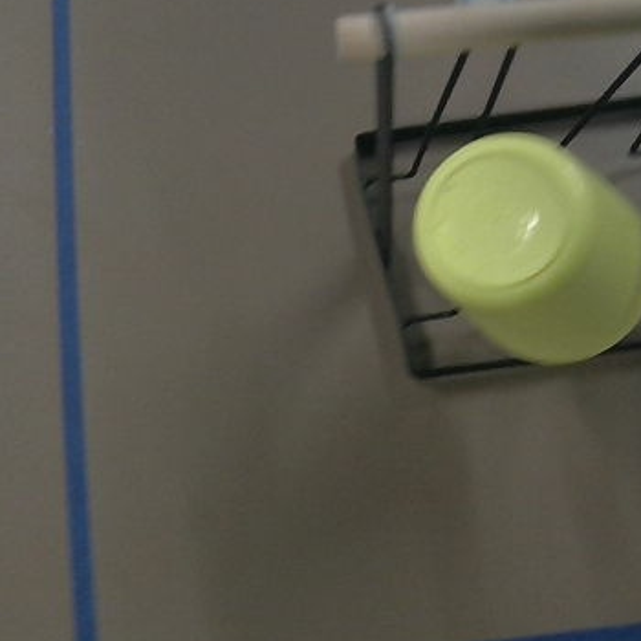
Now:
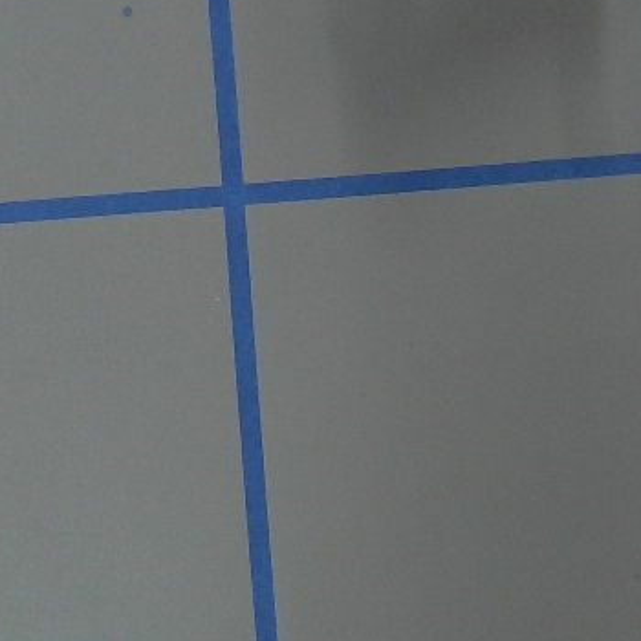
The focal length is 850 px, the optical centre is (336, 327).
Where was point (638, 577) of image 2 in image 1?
out of view
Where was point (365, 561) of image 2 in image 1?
out of view
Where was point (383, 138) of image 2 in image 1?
[250, 631]
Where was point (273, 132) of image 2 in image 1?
[134, 629]
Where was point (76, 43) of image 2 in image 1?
out of view
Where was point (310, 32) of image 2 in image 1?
[174, 518]
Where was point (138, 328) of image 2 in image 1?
out of view
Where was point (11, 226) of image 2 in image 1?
out of view
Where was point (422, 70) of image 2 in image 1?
[289, 554]
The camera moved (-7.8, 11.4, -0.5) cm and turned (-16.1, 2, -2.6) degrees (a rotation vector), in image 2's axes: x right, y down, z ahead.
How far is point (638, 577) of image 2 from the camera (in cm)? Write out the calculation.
Match in image 1: out of view, so can't triangulate
Depth by eye ≈ 40.3 cm
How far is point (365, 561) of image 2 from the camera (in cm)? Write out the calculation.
Match in image 1: out of view, so can't triangulate
Depth by eye ≈ 40.3 cm
